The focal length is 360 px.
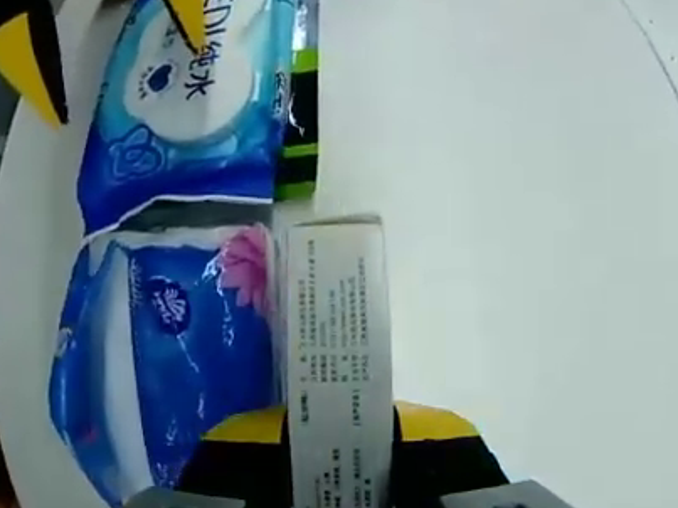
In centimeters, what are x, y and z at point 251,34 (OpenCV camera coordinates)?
(-4.1, -10.4, 14.0)

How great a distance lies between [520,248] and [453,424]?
97mm

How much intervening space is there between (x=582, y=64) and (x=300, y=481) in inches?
10.35

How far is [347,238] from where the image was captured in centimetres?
9.7

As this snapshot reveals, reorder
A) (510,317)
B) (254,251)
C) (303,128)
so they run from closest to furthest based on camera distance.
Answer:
(254,251) < (510,317) < (303,128)

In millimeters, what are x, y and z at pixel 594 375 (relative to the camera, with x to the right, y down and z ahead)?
(127, 61, 135)

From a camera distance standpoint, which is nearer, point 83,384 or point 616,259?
point 83,384

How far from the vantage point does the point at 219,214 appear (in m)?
0.129

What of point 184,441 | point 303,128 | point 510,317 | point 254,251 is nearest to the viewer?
point 184,441

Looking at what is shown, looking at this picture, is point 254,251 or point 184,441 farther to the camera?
point 254,251

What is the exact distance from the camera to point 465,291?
14.9cm

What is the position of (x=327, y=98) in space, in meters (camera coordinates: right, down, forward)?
(-0.006, -0.080, 0.171)

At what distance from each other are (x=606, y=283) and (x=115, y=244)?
8.74 inches

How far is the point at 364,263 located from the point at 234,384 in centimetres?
5.7

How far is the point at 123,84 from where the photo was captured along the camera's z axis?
5.70 inches

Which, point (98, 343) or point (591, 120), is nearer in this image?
point (98, 343)

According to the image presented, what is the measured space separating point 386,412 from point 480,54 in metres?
0.191

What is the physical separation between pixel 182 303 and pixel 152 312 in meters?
0.011

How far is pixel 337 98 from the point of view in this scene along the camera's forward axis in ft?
0.558

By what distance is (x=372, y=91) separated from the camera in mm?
169

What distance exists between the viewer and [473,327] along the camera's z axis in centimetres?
14.6

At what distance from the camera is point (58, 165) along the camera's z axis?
0.604 ft

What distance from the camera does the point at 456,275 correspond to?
0.150m
